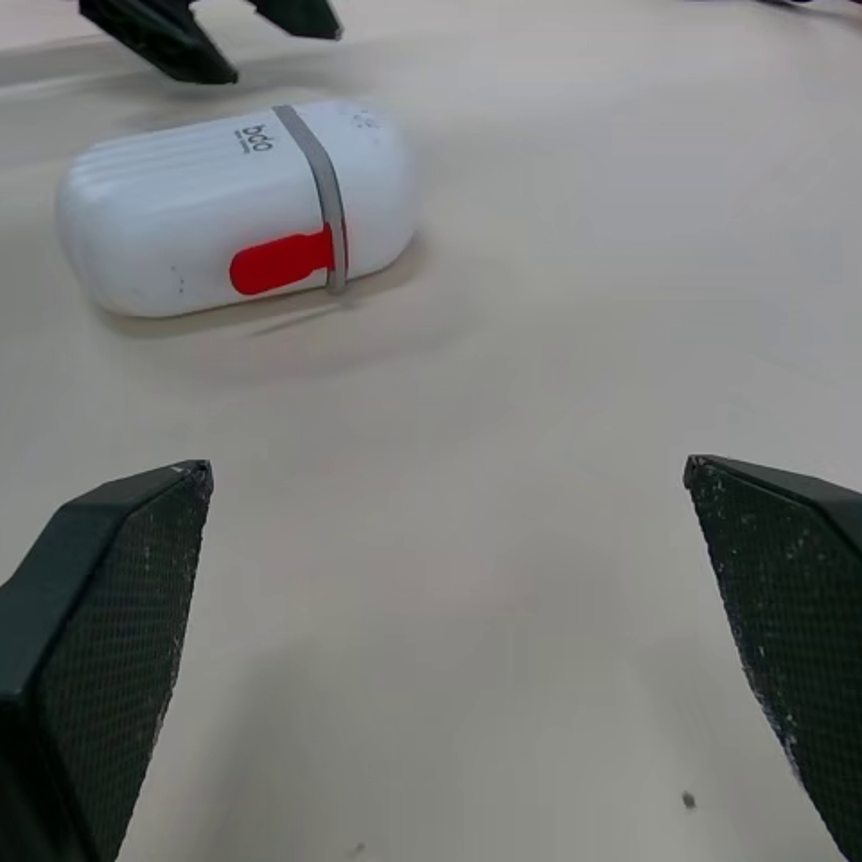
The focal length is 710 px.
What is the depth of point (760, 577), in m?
0.084
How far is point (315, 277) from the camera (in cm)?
21.8
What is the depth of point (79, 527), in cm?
7.2
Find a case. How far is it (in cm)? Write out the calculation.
Location: (239, 209)
Edges: (62, 239), (414, 179)
Span in pixels = √((414 - 62)² + (239 - 179)²) = 357 px
True span ≈ 10.7 cm
Depth = focal length · true span / span in pixels = 710 · 10.7 / 357 = 21.3 cm
